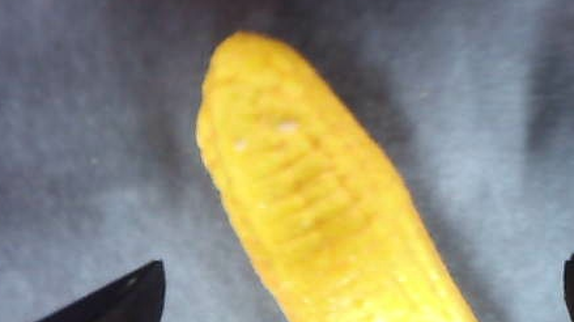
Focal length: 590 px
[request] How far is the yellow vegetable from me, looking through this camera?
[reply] 12.4 cm, roughly.
